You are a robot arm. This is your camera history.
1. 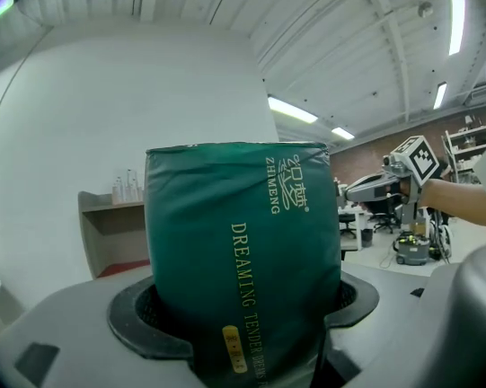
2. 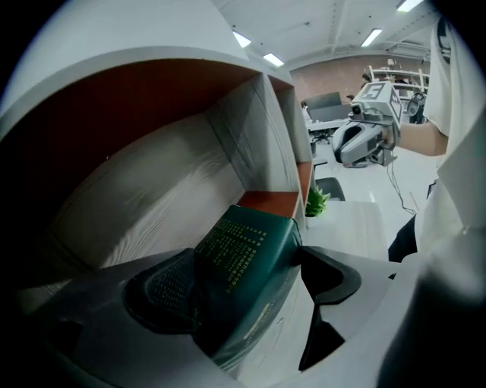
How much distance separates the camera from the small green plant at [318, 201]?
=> 0.424m
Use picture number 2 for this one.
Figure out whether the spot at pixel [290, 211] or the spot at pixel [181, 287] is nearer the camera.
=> The spot at pixel [181, 287]
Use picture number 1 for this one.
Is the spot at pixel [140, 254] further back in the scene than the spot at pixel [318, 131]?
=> Nope
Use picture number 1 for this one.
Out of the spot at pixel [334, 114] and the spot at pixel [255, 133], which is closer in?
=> The spot at pixel [255, 133]
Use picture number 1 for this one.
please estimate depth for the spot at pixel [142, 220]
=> 0.469m
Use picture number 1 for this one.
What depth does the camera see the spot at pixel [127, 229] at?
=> 0.434m
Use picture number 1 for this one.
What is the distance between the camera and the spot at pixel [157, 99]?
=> 0.544m
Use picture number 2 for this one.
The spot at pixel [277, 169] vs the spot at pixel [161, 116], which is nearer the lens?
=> The spot at pixel [161, 116]
